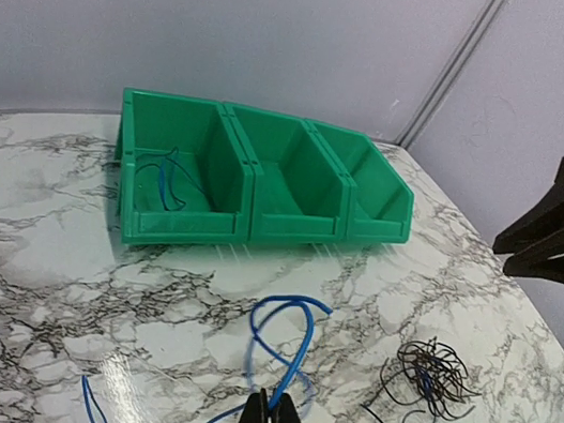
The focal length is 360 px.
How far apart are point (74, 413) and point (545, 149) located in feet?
2.762

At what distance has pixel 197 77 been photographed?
1.688 ft

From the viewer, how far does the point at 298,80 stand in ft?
1.992

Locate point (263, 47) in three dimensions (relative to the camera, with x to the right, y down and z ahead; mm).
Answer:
(-27, -256, 526)

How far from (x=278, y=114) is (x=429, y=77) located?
48.8 cm

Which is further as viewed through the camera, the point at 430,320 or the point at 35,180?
the point at 430,320

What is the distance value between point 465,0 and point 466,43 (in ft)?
0.368

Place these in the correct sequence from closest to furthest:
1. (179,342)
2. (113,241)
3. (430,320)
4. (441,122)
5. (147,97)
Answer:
(179,342) < (113,241) < (147,97) < (430,320) < (441,122)

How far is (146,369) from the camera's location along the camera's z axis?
241 millimetres

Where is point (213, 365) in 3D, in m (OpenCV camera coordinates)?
(-0.054, 0.123, 0.268)

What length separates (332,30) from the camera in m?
0.555

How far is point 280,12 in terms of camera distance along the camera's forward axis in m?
0.490

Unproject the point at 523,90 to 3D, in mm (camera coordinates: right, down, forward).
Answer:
(519, -260, 628)

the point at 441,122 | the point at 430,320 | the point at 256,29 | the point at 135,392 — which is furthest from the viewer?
the point at 441,122

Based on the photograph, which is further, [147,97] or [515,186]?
[515,186]

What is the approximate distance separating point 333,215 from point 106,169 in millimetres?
264

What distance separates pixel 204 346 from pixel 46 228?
0.182m

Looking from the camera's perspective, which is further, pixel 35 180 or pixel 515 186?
pixel 515 186

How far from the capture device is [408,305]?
1.383ft

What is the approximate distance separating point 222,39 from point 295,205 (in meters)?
0.265

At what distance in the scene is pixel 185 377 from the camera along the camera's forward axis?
0.251 metres

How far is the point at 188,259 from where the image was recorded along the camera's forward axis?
336 mm

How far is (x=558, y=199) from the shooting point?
17.2 cm
